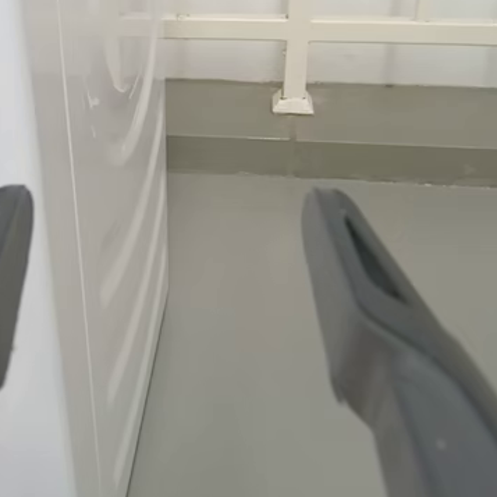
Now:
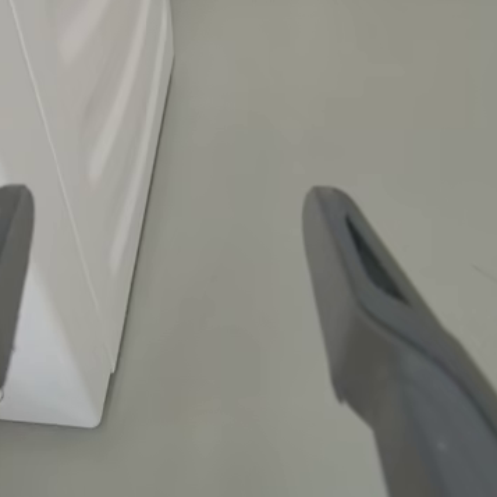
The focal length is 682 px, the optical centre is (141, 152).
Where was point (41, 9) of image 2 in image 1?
[94, 271]
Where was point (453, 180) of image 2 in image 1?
hidden
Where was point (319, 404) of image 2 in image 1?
out of view
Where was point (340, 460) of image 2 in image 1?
out of view
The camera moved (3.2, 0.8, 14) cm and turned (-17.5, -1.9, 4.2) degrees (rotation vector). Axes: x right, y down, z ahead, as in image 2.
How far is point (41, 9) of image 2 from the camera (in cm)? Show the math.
Same point in image 1: (94, 271)
Lens distortion: small
With the camera's turn undone = (94, 271) rotated by (17.5, 1.9, -4.2) degrees = (118, 63)
Parallax in x = 118 - 41 = 77 px
Pixels from centre = 118 - 141 = -23 px
Depth = (focal length * move right - pixels from centre * move ahead) / parallax = (682 * 3.2 - (-23) * 14) / 77 = (2182.4 - (-322)) / 77 = 2504.4 / 77 = 32.5 cm
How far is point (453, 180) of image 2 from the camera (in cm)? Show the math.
Same point in image 1: hidden, so can't triangulate
Depth ≈ 63.3 cm
